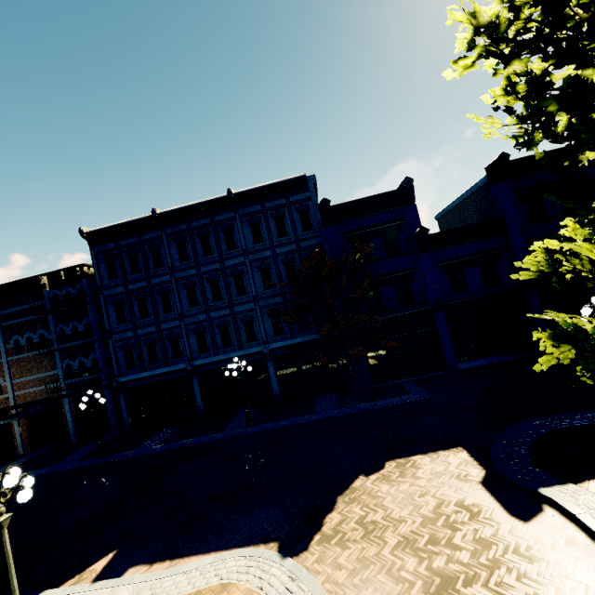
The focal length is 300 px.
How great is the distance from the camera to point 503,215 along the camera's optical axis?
17281 millimetres

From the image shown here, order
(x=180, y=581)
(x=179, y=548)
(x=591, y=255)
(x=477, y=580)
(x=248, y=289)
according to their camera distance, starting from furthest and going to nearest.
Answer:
(x=248, y=289) > (x=179, y=548) > (x=180, y=581) > (x=477, y=580) > (x=591, y=255)

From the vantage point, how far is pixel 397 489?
8.35 m

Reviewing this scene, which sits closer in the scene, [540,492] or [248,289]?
[540,492]

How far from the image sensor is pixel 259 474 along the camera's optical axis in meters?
10.9

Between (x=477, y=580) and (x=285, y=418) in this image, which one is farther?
(x=285, y=418)

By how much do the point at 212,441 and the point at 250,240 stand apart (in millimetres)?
11696

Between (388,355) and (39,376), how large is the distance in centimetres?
2387

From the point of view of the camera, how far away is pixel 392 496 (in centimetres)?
809

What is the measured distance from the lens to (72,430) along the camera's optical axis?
67.2 ft

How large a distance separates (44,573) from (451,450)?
12.4 meters

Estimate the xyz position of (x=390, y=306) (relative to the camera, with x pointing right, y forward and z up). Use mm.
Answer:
(5580, 17766, -527)

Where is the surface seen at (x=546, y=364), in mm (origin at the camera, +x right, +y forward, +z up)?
(4944, 5914, -1340)

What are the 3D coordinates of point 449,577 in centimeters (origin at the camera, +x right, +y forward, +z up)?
(285, 557, -525)

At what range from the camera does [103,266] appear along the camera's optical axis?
781 inches

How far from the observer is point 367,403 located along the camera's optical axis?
15203 millimetres

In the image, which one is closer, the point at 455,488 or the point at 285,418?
the point at 455,488

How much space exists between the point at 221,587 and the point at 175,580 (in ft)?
3.89

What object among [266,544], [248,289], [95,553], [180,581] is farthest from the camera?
[248,289]

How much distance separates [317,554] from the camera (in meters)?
6.77

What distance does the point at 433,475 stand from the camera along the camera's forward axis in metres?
8.59

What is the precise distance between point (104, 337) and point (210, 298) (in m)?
8.89

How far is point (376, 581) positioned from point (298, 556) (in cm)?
188
